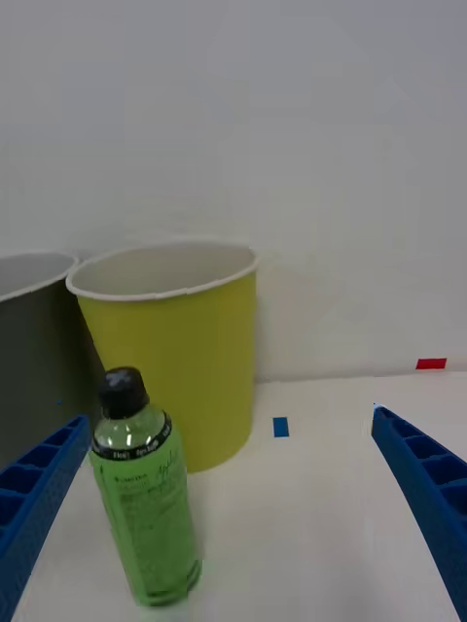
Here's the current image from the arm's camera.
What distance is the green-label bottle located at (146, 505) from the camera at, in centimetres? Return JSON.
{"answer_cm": 25.8}
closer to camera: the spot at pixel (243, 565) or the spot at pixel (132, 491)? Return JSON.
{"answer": "spot at pixel (132, 491)"}
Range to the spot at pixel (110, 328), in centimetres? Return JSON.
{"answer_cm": 35.0}
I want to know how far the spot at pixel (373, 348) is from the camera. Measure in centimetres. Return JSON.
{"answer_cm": 57.4}
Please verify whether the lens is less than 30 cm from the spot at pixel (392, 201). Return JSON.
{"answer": false}
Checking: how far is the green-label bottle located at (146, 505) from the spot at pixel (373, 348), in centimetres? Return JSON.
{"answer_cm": 42.4}
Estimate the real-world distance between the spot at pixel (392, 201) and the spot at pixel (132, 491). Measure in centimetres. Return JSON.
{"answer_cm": 44.2}
